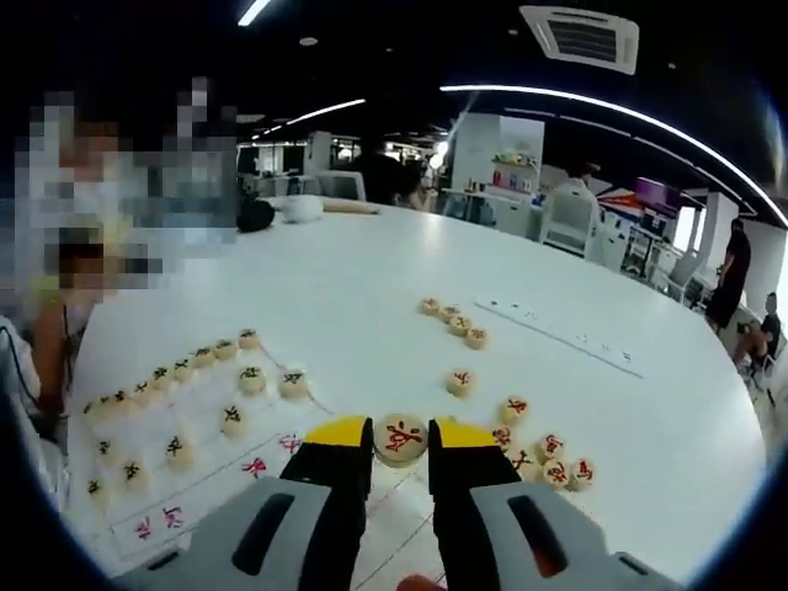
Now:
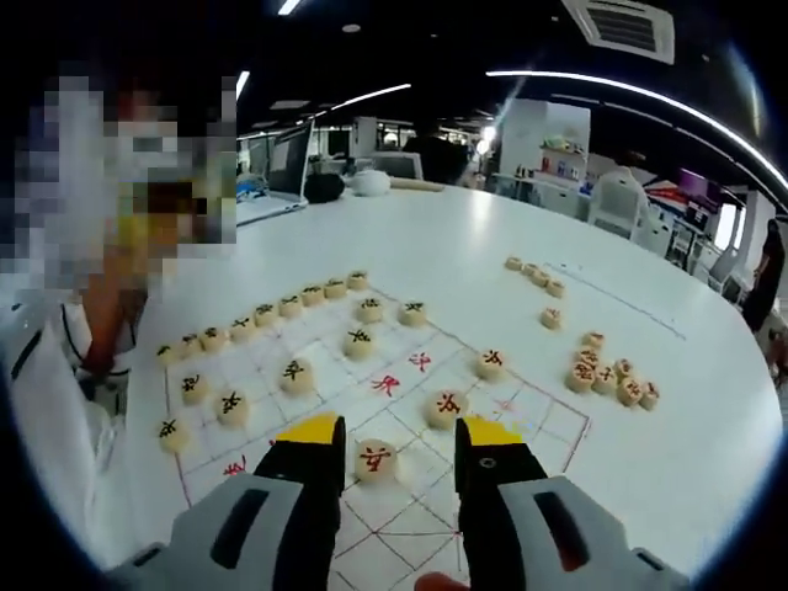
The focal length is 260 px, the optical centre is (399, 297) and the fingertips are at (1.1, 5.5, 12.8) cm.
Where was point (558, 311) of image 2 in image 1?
[471, 374]
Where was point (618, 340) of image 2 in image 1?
[549, 404]
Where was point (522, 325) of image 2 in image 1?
[422, 396]
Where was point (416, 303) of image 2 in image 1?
[295, 373]
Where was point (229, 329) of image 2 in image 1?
[132, 393]
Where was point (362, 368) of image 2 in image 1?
[237, 448]
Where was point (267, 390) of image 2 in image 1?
[158, 463]
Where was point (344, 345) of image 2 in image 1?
[221, 422]
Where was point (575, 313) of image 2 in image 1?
[496, 372]
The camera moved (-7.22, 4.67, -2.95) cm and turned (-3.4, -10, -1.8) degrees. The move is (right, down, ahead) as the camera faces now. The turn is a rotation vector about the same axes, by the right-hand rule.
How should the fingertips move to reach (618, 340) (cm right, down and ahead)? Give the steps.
Same point in image 1: (549, 404)
Lens distortion: too large to triangulate
Depth by eye: about 21.9 cm
Right of the camera: about 25.5 cm
Down from the camera: about 5.0 cm
From the fingertips = (right, down, depth) - fingertips = (25.5, 5.0, 21.9) - (1.1, 5.5, 12.8) = (24.4, -0.5, 9.1) cm
Would the fingertips close on that exact spot? no
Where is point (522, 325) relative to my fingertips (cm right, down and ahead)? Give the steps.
Same point in image 1: (422, 396)
Lens distortion: too large to triangulate
Depth by eye: about 24.8 cm
Right of the camera: about 12.8 cm
Down from the camera: about 2.9 cm
From the fingertips = (right, down, depth) - fingertips = (12.8, 2.9, 24.8) - (1.1, 5.5, 12.8) = (11.7, -2.6, 12.0) cm
Would the fingertips close on that exact spot? no
